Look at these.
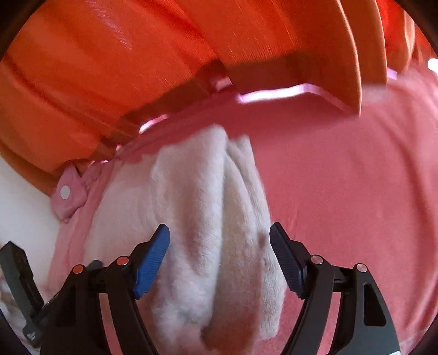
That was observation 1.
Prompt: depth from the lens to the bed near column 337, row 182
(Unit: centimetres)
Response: It's 14.0 centimeters away.

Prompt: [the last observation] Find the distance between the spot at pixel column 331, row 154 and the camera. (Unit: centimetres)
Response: I'd say 15.8 centimeters.

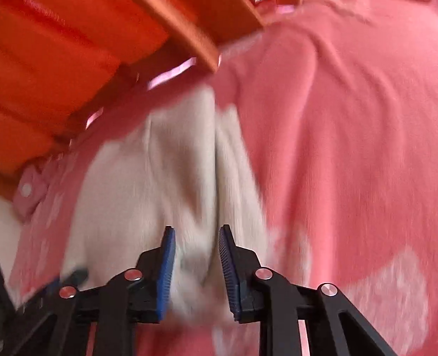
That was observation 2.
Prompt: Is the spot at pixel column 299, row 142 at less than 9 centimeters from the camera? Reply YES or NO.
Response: NO

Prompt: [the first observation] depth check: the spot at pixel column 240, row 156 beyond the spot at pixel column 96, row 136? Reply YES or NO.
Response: NO

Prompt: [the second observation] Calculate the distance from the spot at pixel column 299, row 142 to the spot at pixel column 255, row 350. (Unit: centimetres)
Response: Close to 18.7 centimeters.

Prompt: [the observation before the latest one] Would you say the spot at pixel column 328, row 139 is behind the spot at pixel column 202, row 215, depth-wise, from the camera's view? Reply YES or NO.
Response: YES

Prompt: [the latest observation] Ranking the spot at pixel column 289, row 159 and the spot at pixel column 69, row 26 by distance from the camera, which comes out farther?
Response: The spot at pixel column 69, row 26 is farther.

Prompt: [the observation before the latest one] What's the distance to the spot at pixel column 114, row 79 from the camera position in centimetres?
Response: 24.3 centimeters from the camera.

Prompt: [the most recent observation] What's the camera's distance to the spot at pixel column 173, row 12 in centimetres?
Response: It's 27.8 centimeters away.

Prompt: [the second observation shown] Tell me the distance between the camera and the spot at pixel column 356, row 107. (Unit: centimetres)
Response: I'd estimate 18.6 centimeters.

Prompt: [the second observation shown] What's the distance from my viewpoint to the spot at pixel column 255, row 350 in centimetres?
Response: The depth is 12.5 centimeters.

